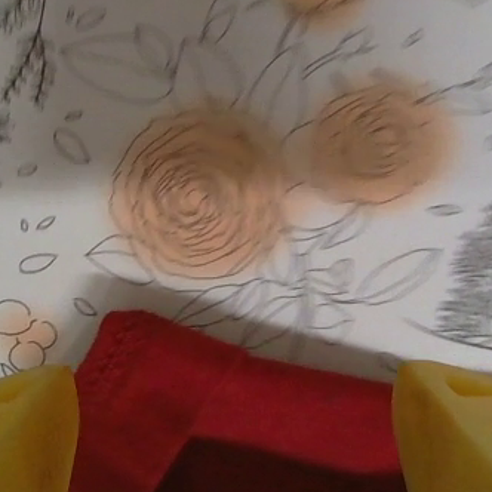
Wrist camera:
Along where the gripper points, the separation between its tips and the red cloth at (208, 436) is 2.1 cm.
